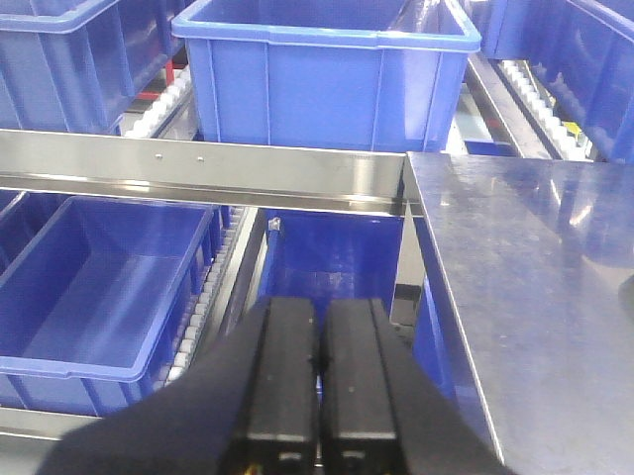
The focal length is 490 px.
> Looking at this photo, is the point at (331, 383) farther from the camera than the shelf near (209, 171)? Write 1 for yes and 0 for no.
0
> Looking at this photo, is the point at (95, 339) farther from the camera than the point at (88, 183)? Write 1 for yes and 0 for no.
1
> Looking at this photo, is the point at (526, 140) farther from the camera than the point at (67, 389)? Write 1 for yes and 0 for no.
0
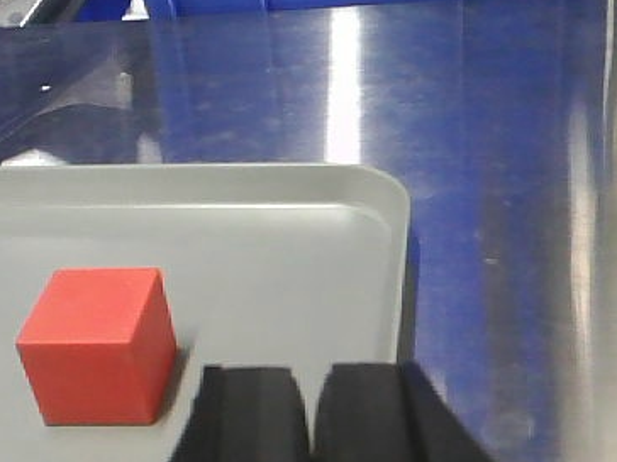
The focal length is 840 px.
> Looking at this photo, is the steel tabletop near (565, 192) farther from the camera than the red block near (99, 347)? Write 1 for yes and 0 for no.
1
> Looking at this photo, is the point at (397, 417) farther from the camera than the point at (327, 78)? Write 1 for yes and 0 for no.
0
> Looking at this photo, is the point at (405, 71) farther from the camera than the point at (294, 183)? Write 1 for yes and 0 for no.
1
